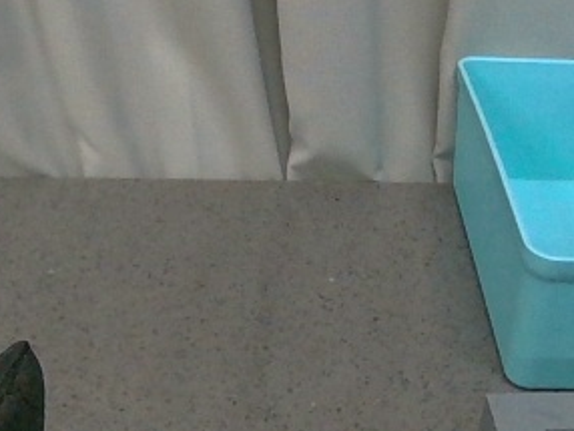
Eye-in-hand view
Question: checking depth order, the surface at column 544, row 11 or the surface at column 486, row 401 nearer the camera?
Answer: the surface at column 486, row 401

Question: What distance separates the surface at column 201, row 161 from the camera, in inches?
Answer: 25.1 inches

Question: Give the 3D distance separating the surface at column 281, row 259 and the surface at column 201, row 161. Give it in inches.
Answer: 5.0 inches

